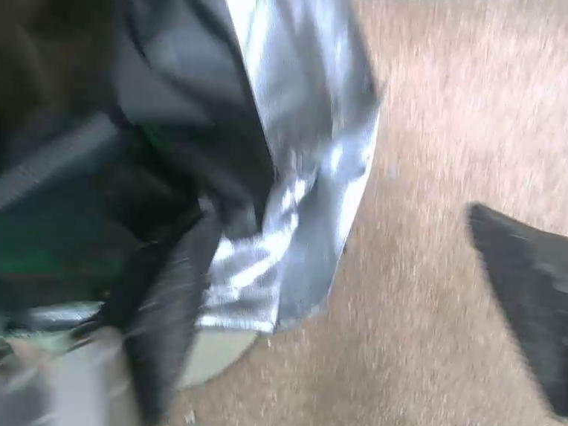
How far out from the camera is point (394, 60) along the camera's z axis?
0.454 meters

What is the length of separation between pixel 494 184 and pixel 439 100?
10.1cm

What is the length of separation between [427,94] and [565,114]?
15.6 cm

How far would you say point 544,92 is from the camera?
400 mm

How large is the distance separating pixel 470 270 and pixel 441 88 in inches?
6.97

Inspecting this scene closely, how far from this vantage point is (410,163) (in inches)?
15.79

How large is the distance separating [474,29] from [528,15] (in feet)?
0.237

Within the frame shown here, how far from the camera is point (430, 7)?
1.548 ft

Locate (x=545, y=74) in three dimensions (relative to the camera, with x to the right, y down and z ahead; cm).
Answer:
(31.7, -12.6, 40.7)

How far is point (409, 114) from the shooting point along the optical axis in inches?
16.66

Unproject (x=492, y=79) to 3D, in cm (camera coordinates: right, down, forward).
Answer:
(25.6, -12.3, 41.9)

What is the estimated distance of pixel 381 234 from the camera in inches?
14.94

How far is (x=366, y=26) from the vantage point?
48.1 centimetres

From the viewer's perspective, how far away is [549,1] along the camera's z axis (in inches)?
17.38
